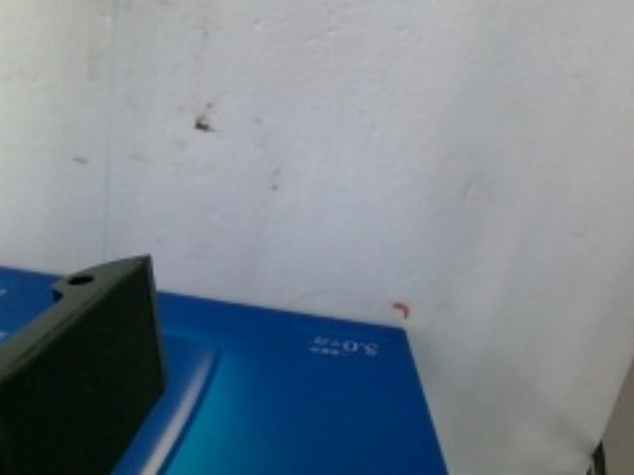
### Could you tell me how far apart the surface at x=497, y=17 and the surface at x=101, y=51 really are?
17.5 centimetres

### What is the distance between the surface at x=244, y=275 and the surface at x=191, y=215, measured point to point?
4.0 centimetres

### What distance separates the surface at x=101, y=51 from the camera?
26.2 centimetres

### Based on this photo, what's the distance between the surface at x=291, y=333 and the surface at x=191, y=233?
6.9 centimetres

### Which of these is closer to the viewer: the surface at x=497, y=17 or the surface at x=244, y=275?
The surface at x=497, y=17

